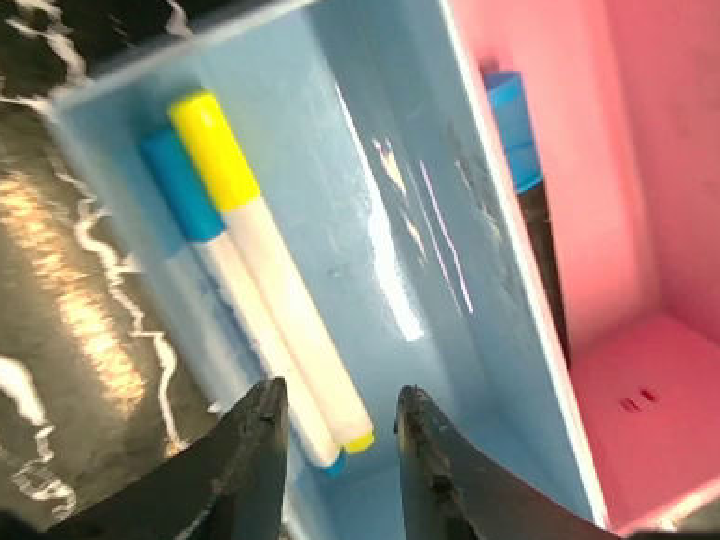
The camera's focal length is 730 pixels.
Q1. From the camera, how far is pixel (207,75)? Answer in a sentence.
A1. The depth of pixel (207,75) is 19.4 cm.

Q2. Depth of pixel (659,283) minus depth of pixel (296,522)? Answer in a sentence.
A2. Along the optical axis, pixel (659,283) is offset behind pixel (296,522) by 8.8 cm.

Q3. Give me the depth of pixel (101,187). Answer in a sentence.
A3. From where the picture was taken, pixel (101,187) is about 13.1 cm away.

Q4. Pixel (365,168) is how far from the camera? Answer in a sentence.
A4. Pixel (365,168) has a depth from the camera of 21.5 cm.

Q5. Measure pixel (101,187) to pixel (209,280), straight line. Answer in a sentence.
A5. Measured in 3D, the distance from pixel (101,187) to pixel (209,280) is 7.7 cm.

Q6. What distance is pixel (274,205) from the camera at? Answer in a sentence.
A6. From where the picture was taken, pixel (274,205) is about 21.1 cm away.

